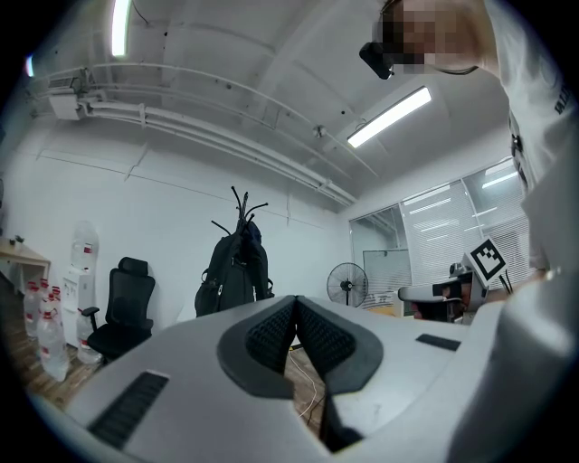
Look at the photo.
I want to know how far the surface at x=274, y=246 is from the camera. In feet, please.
The distance between the lens and the surface at x=274, y=246 is 6.7 feet.
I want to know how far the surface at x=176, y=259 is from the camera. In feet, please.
The distance between the lens and the surface at x=176, y=259 is 4.2 feet.
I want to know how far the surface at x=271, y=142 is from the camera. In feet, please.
The distance between the lens and the surface at x=271, y=142 is 7.9 feet.
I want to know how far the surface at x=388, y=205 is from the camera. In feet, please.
The distance between the lens and the surface at x=388, y=205 is 7.1 feet.
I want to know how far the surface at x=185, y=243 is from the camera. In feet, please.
The distance between the lens and the surface at x=185, y=243 is 4.5 feet.
